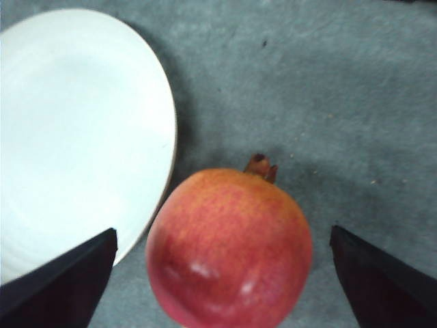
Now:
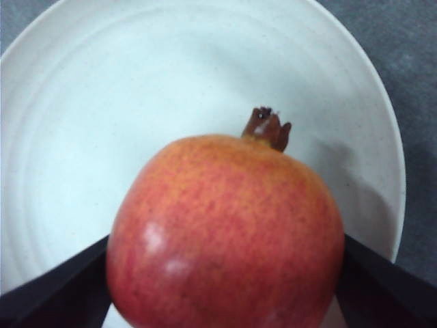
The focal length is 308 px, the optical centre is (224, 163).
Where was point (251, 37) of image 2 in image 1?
[84, 47]
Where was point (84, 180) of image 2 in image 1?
[11, 174]
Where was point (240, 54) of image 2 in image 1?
[82, 60]
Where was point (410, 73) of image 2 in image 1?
[181, 32]
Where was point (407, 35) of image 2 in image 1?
[174, 11]
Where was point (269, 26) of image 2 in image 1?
[89, 36]
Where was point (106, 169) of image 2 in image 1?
[23, 162]
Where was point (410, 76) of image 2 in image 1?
[181, 34]
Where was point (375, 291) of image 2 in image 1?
on the gripper
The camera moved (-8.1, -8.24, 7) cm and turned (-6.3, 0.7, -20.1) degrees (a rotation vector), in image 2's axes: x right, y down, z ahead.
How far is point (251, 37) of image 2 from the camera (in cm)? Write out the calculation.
In image 1: (84, 47)
Lens distortion: small
Corrected for the turn = (84, 47) rotated by (6.3, -0.7, 20.1) degrees = (129, -39)
Shift in x = 129 - 251 = -122 px
Pixels from centre = 129 - 224 = -95 px
Depth = (focal length · move right - pixels from centre · move ahead) / shift = (308 · (-8.1) - (-95) · 7) / (-122) = (-2494.8 - (-665)) / (-122) = -1829.8 / (-122) = 15.0 cm
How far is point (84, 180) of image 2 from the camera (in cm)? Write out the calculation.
In image 1: (11, 174)
Lens distortion: small
Corrected for the turn = (11, 174) rotated by (6.3, -0.7, 20.1) degrees = (17, 64)
Shift in y = 64 - 180 = -116 px
Pixels from centre = 64 - 163 = -99 px
Depth = (focal length · move down - pixels from centre · move ahead) / shift = (308 · (-8.24) - (-99) · 7) / (-116) = (-2537.92 - (-693)) / (-116) = -1844.92 / (-116) = 15.9 cm
